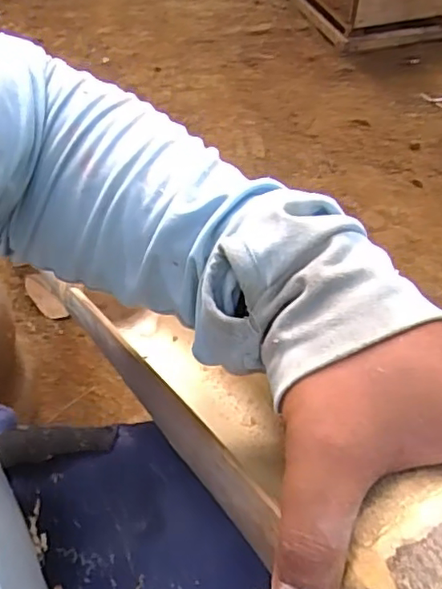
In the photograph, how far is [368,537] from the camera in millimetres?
185

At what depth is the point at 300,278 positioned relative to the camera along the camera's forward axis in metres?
0.210

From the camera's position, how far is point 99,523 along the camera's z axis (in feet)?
1.072

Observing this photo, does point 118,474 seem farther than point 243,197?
Yes

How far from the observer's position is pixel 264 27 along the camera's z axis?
1490 mm

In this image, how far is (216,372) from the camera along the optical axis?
41.1 cm

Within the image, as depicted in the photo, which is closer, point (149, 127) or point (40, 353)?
point (149, 127)

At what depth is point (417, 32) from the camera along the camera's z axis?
4.648 feet

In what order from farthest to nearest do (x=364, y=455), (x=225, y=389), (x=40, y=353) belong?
1. (x=40, y=353)
2. (x=225, y=389)
3. (x=364, y=455)

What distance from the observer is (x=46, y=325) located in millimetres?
904

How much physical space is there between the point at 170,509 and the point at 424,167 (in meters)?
1.046

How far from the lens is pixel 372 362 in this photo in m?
0.193

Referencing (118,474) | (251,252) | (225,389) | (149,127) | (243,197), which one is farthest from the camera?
(225,389)

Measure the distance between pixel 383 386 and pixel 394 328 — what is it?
22 mm

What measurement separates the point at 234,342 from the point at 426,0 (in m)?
1.442

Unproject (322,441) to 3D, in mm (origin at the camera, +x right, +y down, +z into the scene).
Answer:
(32, 46, 186)

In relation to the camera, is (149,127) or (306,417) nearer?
(306,417)

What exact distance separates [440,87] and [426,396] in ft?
4.348

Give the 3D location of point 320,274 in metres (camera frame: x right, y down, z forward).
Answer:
(0.036, -0.007, 0.208)

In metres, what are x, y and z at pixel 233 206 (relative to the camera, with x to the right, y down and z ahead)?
(0.005, -0.037, 0.239)

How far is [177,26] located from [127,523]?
4.836 ft

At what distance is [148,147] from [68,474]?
207mm

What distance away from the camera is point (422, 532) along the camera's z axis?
0.177 meters
